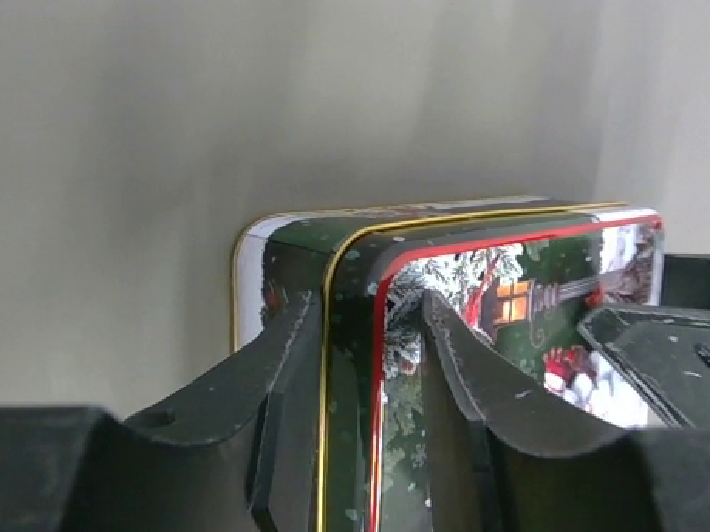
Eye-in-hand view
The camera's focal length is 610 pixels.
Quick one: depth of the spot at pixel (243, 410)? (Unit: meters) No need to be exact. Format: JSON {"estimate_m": 0.08}
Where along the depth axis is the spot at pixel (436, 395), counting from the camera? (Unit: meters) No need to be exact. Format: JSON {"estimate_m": 0.09}
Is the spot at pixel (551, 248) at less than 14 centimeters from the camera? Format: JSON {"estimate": false}
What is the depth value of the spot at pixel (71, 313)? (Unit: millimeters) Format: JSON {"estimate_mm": 155}
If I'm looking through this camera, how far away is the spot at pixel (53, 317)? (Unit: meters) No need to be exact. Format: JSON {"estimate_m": 0.15}
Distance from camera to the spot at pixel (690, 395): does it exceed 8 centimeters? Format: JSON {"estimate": true}
